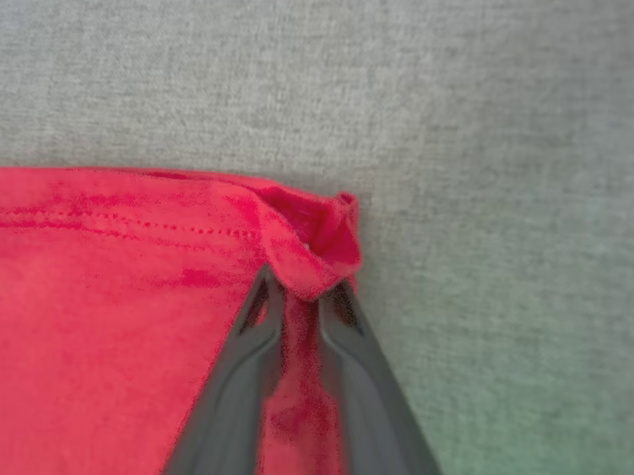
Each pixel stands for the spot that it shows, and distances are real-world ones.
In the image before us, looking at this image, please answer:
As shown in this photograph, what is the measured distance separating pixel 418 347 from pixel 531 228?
0.122ft

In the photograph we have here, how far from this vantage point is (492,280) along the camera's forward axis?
0.314 feet

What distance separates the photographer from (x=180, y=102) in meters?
0.113

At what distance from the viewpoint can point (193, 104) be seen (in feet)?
0.367

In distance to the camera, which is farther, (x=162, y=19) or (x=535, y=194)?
(x=162, y=19)

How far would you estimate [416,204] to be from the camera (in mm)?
100

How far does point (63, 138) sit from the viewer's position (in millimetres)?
118

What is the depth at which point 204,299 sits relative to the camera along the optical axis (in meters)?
0.106

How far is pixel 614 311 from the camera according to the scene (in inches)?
3.60

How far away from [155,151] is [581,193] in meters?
0.106

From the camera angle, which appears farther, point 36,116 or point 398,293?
point 36,116

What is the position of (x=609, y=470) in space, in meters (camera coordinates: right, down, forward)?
(0.065, 0.052, 0.090)

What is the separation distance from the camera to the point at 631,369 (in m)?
0.090

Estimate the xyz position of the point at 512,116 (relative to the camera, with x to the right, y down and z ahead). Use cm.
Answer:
(4.5, -2.8, 9.8)

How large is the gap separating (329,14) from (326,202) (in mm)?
50

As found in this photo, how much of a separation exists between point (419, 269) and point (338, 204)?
0.025 m

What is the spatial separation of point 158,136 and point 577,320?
0.373ft

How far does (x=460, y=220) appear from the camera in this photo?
98 millimetres

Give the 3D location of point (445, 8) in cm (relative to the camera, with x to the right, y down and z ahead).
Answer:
(3.1, -5.6, 10.3)

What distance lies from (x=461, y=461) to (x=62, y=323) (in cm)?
11.1
